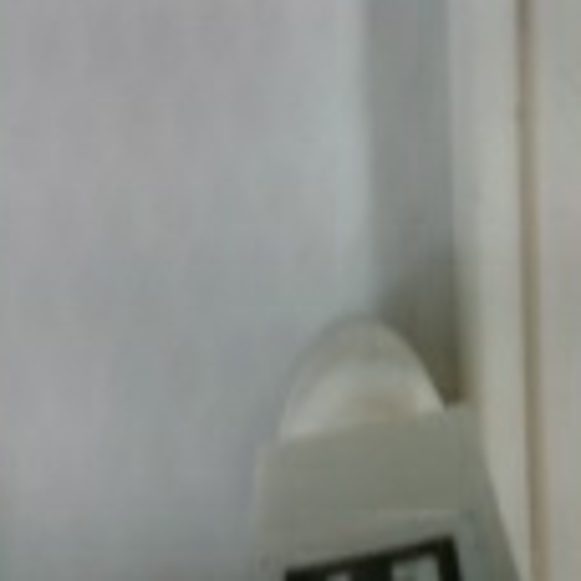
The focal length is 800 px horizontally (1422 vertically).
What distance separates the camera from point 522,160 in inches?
4.79

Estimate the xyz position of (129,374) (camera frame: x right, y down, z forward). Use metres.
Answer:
(-0.030, 0.009, 0.152)

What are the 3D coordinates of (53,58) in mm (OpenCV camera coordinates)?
(-43, -23, 150)

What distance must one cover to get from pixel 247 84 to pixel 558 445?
0.066m

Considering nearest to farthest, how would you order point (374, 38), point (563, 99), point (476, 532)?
point (476, 532) → point (563, 99) → point (374, 38)

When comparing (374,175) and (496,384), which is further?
(374,175)

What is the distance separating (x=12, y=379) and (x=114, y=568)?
0.027 meters

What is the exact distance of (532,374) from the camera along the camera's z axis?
0.124 meters

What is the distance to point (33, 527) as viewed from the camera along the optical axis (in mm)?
154

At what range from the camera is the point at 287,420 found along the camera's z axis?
0.136 meters

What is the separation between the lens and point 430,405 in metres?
0.128

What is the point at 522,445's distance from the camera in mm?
124

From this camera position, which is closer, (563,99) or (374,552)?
(374,552)

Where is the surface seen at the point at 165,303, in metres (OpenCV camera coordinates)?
(-0.023, 0.001, 0.151)

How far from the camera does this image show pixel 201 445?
15.2 cm

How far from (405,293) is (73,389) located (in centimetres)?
6.2

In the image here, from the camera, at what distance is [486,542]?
0.089 meters

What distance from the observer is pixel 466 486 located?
9.7 cm

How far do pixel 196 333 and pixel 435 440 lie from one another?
59mm

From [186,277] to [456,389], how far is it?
5.2cm

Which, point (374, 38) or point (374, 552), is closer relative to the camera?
point (374, 552)

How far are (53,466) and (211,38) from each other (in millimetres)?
54

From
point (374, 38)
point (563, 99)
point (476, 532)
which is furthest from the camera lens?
point (374, 38)
